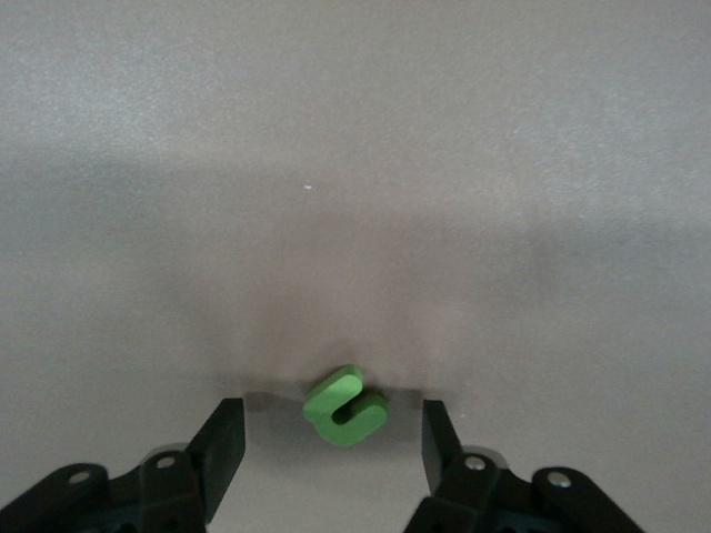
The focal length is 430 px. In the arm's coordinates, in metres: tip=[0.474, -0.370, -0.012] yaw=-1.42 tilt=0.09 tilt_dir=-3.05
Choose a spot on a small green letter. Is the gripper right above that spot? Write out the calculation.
Small green letter: pixel (346, 404)
Going straight down, the gripper lands at: (332, 433)
Offset right in the picture ≈ 0.006 m
Offset up in the picture ≈ 0.014 m
Picture right, in the arm's axes = (cos(yaw), sin(yaw)) = (cos(-1.42), sin(-1.42)) = (0.150, -0.989)
Picture up, in the arm's axes = (-sin(yaw), cos(yaw)) = (0.989, 0.150)
Move = offset right × picture right + offset up × picture up = 0.006 × (0.150, -0.989) + 0.014 × (0.989, 0.150) = (0.015, -0.004) m
Target = tip + move = (0.474, -0.370) + (0.015, -0.004) = (0.489, -0.374) m
Distance to move = √(0.015² + (-0.004)²) = 0.016 m
Lined up (within 0.02 m)? 0.016 < 0.02, so yes
